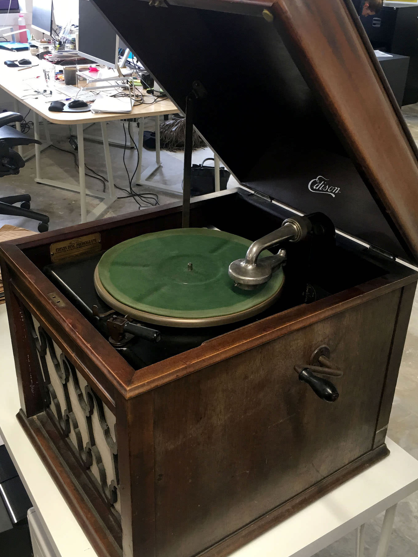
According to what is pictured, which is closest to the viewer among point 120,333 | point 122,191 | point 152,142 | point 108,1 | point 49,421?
point 120,333

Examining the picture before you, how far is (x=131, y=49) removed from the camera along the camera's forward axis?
928mm

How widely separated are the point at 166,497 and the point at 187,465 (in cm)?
5

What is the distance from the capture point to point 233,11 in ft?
1.74

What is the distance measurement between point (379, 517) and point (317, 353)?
1246 millimetres

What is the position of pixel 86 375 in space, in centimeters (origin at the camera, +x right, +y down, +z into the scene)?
(-15, 12, 66)

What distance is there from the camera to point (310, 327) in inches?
27.0

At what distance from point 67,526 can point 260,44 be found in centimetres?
77

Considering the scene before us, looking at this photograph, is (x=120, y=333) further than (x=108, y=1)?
No

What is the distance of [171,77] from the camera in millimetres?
966

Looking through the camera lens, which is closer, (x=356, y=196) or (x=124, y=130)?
(x=356, y=196)

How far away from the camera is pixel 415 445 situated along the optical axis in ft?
6.25

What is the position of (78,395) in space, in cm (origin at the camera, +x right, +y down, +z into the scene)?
(-19, 17, 77)

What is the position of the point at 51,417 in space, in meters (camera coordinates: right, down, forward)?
(-0.29, 0.25, 0.98)

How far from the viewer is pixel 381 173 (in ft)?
2.11

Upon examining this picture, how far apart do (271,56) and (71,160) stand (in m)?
3.96

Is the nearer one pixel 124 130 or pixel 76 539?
pixel 76 539

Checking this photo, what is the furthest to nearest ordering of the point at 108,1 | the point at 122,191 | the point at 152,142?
the point at 152,142, the point at 122,191, the point at 108,1

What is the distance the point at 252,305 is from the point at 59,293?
10.5 inches

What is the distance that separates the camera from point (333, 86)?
0.55m

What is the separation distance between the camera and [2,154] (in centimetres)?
303

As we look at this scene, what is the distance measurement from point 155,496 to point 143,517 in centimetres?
3

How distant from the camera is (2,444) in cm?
161
